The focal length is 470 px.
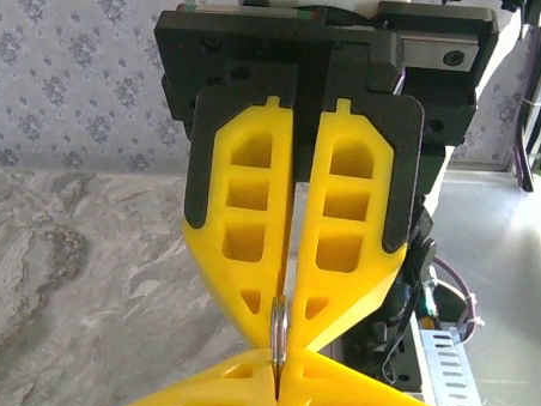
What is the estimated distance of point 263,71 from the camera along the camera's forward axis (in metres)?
0.13

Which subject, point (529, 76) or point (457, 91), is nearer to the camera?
point (457, 91)

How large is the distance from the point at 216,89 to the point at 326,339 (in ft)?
0.23

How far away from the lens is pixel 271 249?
11.5cm

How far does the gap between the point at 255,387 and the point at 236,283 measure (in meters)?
0.04

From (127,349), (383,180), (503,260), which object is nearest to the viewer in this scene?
(383,180)

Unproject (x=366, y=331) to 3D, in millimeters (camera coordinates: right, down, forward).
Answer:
(94, 124, 457)

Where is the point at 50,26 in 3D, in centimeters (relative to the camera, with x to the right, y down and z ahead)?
(-31.9, -25.6, 67.5)

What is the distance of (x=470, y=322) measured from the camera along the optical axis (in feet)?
1.58

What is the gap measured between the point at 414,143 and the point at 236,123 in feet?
0.15

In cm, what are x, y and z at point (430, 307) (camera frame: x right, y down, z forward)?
(17.2, 11.2, 50.5)

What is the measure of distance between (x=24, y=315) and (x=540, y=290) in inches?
22.04

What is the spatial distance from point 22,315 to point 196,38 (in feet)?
1.50

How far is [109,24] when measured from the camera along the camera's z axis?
0.67 meters

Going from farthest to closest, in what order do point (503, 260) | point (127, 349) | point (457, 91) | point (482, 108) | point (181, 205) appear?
point (482, 108) → point (181, 205) → point (503, 260) → point (127, 349) → point (457, 91)

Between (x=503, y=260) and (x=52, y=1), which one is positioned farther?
(x=52, y=1)

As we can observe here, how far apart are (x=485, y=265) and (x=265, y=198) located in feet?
1.67

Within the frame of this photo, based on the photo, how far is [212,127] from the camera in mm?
123

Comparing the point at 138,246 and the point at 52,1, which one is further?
the point at 52,1

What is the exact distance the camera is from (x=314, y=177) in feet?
0.39

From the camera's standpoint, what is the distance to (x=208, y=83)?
14.4cm

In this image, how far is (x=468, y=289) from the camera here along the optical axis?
51.5 cm

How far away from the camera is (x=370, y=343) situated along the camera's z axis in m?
0.44
